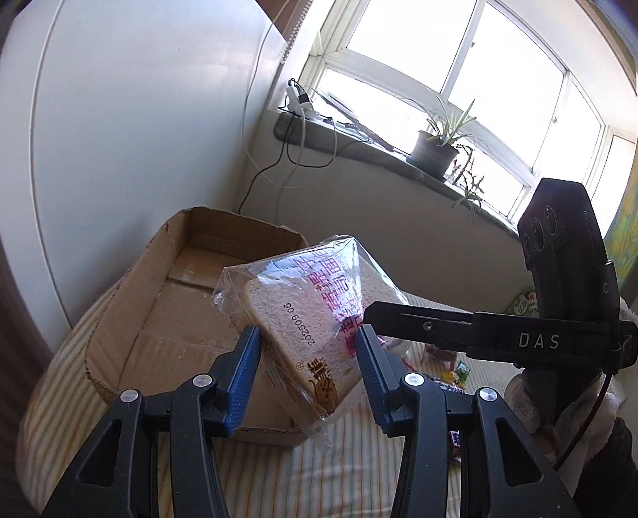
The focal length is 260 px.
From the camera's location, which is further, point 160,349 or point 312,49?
point 312,49

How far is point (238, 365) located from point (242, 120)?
1.779 feet

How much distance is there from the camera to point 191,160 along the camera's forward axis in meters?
0.346

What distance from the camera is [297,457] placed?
163mm

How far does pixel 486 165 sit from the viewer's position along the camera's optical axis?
1.329 meters

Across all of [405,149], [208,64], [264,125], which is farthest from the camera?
[405,149]

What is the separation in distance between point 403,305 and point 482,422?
0.082m

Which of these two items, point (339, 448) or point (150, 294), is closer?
point (339, 448)

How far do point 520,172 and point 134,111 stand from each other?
1.975 metres

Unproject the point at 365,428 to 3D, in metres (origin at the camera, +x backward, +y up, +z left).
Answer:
(-0.207, -0.163, -0.046)

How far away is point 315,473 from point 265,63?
679 mm

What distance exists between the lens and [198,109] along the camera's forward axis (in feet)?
0.954

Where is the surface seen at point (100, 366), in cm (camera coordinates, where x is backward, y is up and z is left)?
(-11.9, -7.5, 15.3)

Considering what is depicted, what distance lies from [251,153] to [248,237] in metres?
0.413

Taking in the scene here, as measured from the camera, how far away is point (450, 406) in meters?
0.064

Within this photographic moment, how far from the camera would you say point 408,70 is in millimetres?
1088

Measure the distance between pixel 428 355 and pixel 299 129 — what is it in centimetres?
58.3

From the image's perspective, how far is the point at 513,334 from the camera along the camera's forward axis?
7.6cm

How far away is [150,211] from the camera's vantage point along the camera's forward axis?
0.280m

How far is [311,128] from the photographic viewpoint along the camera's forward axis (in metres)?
0.607

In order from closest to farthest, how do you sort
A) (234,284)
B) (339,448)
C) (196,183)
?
(234,284) < (339,448) < (196,183)

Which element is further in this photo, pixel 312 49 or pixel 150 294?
pixel 312 49

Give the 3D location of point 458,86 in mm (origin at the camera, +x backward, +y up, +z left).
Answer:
(-1098, 1027, -833)
